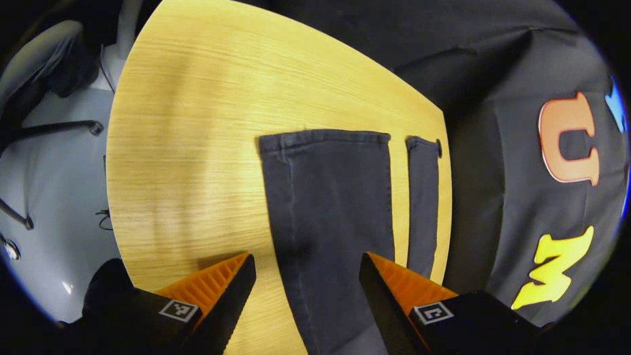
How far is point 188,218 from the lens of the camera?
0.14 meters

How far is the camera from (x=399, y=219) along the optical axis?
324 mm

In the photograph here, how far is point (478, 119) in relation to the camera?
0.53 meters

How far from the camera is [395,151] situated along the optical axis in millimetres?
322

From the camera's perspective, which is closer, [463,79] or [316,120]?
[316,120]

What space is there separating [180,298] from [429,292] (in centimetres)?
12.7

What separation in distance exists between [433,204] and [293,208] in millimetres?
363

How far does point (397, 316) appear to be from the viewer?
7.6 centimetres

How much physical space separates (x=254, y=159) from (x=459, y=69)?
0.76 m

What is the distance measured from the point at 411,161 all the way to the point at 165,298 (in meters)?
0.38

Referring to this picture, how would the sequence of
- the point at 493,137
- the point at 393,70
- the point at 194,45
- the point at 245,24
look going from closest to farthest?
the point at 194,45, the point at 245,24, the point at 493,137, the point at 393,70

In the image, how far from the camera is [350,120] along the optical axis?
0.835ft

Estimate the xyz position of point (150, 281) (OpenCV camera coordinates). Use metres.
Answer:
(-0.122, 0.088, 0.109)

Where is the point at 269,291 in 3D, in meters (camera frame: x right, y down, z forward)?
(-0.042, 0.121, 0.175)

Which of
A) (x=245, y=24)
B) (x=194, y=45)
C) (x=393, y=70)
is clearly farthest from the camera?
(x=393, y=70)

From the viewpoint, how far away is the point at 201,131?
0.14m

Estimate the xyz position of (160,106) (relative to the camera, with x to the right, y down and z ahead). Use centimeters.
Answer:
(-11.2, -5.7, 12.0)

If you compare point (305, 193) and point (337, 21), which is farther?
point (337, 21)

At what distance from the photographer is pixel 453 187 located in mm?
618

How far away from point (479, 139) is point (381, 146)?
1.613 feet

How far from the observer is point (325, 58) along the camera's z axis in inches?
9.12

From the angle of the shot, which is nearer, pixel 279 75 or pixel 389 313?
pixel 389 313

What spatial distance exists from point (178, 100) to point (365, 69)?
0.27 meters
